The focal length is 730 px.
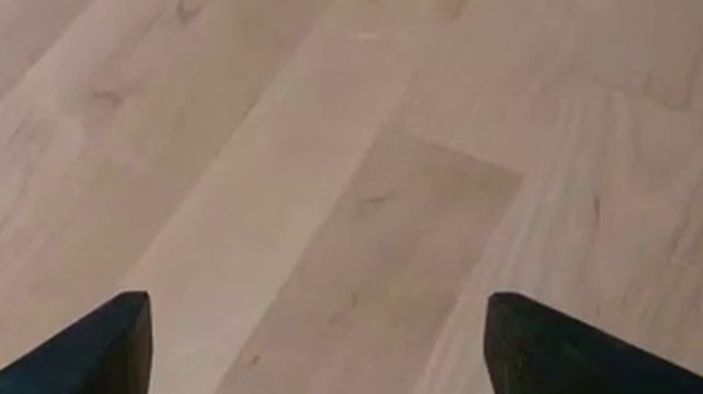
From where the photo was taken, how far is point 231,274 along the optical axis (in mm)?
226

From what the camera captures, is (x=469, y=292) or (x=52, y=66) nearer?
(x=469, y=292)

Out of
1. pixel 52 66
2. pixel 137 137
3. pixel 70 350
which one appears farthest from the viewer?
pixel 52 66

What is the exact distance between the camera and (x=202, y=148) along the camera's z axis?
0.25 m

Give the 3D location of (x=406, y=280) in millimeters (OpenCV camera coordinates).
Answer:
(15, 25, 222)

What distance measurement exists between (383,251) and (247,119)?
72 millimetres

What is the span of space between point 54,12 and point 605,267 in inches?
9.28

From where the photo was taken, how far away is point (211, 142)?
255 mm

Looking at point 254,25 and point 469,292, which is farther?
point 254,25

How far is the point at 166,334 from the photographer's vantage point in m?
0.21

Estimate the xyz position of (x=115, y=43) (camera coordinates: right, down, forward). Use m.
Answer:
(-0.096, -0.062, 0.285)

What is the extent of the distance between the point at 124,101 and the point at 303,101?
6.9 cm

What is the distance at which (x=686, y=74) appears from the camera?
0.26 meters

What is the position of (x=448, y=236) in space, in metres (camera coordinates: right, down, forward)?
(0.029, 0.012, 0.230)

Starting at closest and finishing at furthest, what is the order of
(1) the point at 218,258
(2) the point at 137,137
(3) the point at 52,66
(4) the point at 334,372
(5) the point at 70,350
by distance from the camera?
(5) the point at 70,350 → (4) the point at 334,372 → (1) the point at 218,258 → (2) the point at 137,137 → (3) the point at 52,66

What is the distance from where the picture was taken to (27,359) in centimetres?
7.8

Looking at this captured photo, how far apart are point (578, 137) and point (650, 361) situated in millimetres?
171

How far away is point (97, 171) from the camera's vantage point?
25.0 cm

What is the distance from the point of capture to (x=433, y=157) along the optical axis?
0.25 meters

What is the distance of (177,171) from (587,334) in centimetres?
18.1

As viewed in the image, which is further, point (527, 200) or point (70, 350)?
point (527, 200)

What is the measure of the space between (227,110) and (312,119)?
32 millimetres

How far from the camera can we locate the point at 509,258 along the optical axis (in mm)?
225
